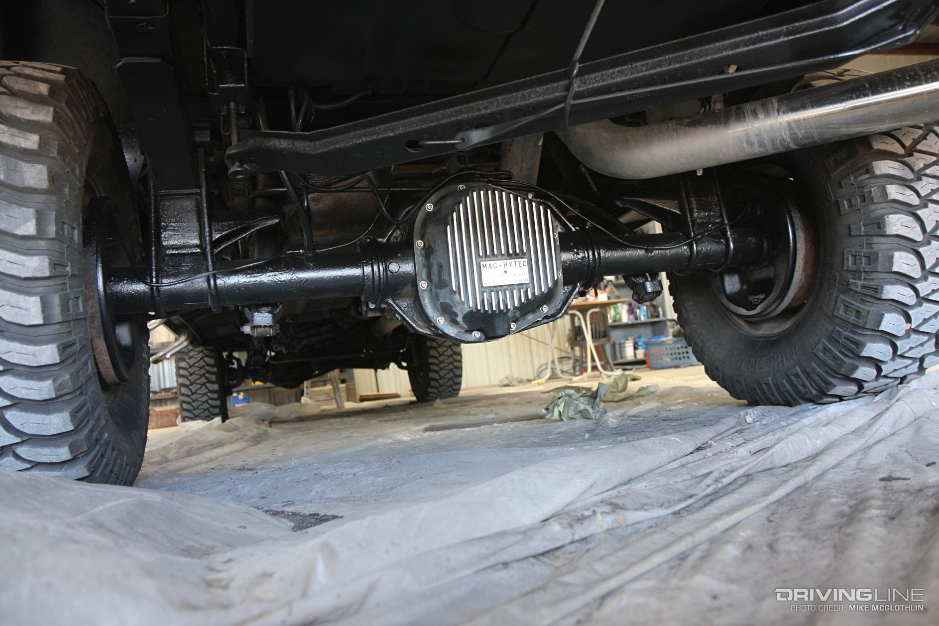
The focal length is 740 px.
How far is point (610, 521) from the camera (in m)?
1.150
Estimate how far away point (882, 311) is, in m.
1.621
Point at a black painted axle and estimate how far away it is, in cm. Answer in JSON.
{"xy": [397, 272], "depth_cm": 167.5}
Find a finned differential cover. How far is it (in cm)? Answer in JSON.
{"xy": [486, 260], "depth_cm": 167.1}
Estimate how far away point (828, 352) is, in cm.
172.1
